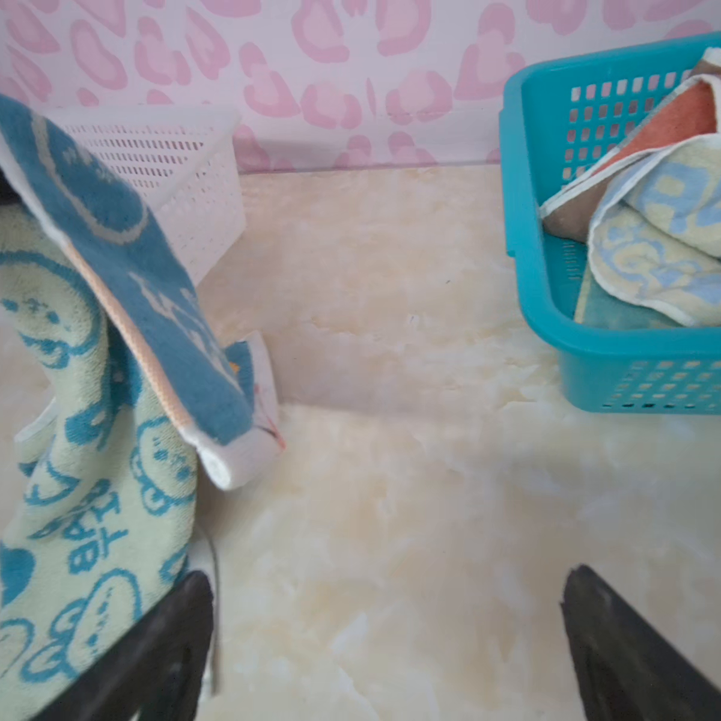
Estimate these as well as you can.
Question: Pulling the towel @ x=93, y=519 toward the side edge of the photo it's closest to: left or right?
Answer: left

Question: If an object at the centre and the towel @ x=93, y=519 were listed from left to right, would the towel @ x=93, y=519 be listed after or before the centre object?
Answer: before

